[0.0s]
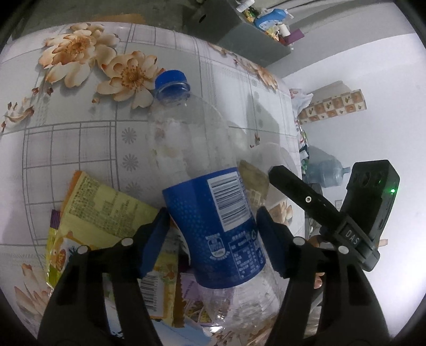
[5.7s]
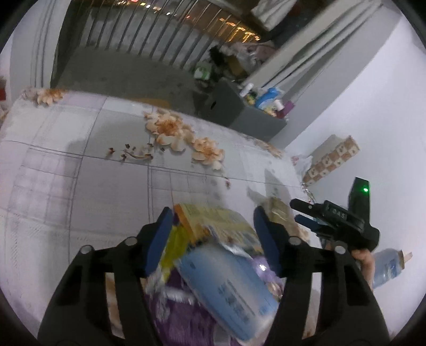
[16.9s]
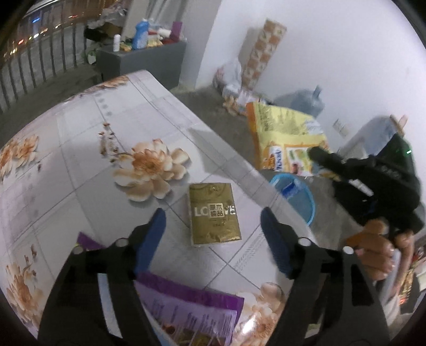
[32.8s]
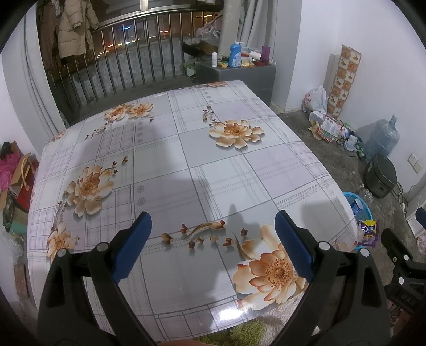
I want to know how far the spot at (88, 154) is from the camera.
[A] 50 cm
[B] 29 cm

B

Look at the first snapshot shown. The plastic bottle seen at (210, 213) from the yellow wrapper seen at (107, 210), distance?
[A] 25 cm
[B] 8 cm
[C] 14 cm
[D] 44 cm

B

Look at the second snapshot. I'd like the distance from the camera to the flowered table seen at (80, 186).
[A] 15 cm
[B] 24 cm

A

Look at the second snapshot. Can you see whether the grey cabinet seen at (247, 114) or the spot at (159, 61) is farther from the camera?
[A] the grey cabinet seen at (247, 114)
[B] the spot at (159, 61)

B

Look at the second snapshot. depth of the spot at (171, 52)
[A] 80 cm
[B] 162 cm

B

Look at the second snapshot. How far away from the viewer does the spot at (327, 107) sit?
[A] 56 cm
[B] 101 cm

B

